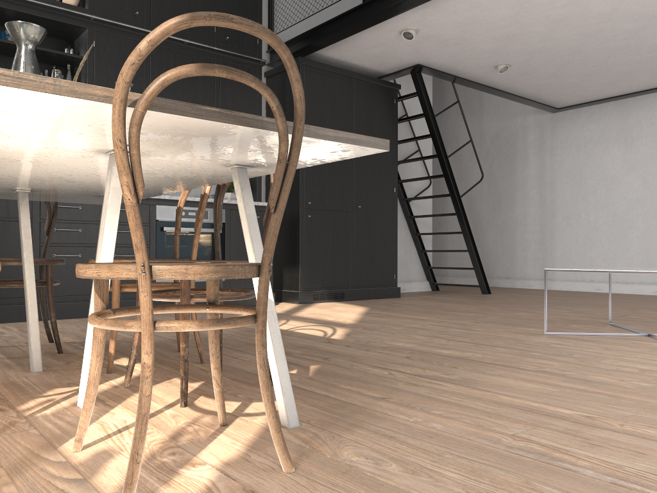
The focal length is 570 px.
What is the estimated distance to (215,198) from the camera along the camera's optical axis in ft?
7.53

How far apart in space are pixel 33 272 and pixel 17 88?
164cm

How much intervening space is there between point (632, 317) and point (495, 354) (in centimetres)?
227

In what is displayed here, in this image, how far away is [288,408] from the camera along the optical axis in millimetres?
1560

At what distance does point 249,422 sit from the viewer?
160 cm

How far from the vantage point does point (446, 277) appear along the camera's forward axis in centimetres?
929

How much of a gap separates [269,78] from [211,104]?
1.02 metres

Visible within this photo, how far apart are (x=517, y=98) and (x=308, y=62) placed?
3.06 m

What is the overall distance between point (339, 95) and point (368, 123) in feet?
1.54

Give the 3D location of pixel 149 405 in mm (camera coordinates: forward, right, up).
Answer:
(1093, -343, -296)

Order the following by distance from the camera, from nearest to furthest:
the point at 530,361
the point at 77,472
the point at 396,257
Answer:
the point at 77,472
the point at 530,361
the point at 396,257

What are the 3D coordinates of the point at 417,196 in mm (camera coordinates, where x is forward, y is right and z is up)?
(7338, 1146, 713)

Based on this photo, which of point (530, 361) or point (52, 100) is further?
point (530, 361)

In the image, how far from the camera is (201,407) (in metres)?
1.75

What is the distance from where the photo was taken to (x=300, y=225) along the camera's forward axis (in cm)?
547

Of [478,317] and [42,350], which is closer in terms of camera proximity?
[42,350]

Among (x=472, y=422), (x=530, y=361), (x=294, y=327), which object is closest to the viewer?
(x=472, y=422)

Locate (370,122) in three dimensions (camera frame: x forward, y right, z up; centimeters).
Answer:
(606, 45, 138)

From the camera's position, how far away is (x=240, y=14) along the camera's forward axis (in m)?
5.29

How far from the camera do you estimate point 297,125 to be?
1.23 metres

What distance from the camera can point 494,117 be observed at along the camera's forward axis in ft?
28.3

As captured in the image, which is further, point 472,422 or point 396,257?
point 396,257

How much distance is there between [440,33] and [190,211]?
8.91 ft
